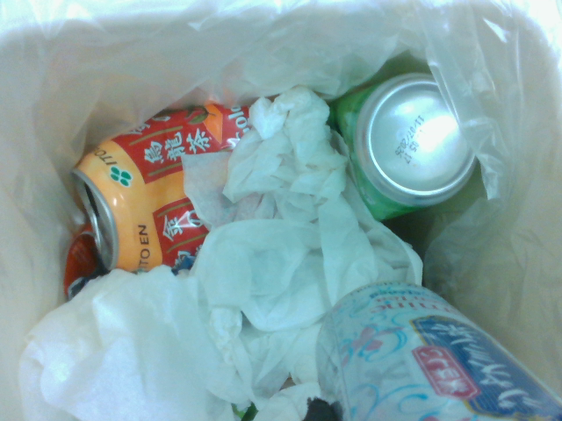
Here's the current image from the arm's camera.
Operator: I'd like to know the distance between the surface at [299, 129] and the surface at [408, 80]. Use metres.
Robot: Roughly 0.050 m.
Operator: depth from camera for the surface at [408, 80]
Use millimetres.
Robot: Roughly 211 mm.
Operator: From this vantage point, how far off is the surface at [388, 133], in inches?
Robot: Roughly 8.4 in.
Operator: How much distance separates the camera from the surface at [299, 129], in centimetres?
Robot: Roughly 23.3 cm.
